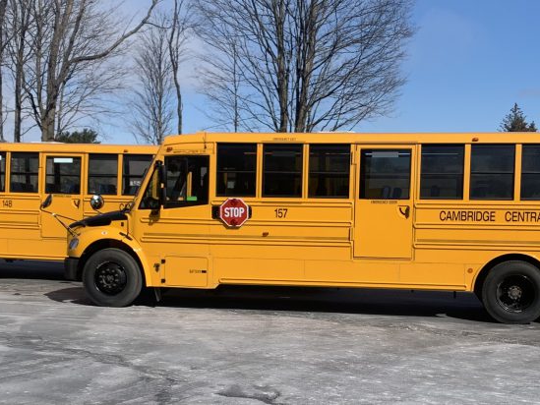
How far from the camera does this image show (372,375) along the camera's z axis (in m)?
6.52

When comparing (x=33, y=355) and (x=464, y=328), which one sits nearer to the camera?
(x=33, y=355)

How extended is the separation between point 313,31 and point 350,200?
9.76m

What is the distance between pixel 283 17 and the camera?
18.5 m

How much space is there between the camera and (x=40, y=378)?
639 centimetres

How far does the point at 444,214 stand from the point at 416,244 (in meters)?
0.57

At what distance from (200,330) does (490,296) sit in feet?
13.1

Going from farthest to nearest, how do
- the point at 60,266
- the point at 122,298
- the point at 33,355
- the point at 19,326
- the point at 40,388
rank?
the point at 60,266
the point at 122,298
the point at 19,326
the point at 33,355
the point at 40,388

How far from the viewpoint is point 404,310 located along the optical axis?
422 inches

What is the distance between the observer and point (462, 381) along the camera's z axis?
6259mm

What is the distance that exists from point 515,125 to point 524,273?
117ft

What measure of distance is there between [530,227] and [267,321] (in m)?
3.85

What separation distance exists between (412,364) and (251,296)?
5213 mm

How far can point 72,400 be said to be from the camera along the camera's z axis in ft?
18.8

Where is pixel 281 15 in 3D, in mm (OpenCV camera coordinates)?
(324, -5003, 18434)

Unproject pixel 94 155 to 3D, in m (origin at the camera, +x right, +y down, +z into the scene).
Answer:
(-3.35, -0.90, 13.55)

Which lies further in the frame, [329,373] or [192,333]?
[192,333]

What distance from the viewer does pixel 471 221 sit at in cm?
943

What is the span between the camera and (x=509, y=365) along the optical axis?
6921 millimetres

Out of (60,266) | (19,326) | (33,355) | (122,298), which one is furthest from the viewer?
(60,266)

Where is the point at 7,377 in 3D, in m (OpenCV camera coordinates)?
(-2.36, 1.58, 6.41)

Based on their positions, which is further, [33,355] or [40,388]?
[33,355]

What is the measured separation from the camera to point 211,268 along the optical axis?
10.3m
